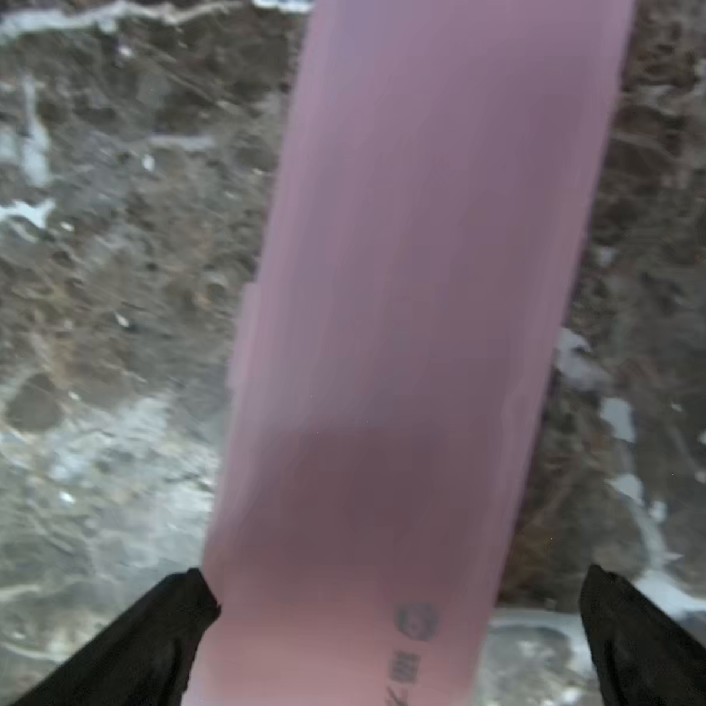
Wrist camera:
- fingertip approach distance the pink case located at (453, 104) (cm): 6.4
- pre-approach gripper alignment for the pink case located at (453, 104) (cm; positive means right and down): [1.7, -9.8]
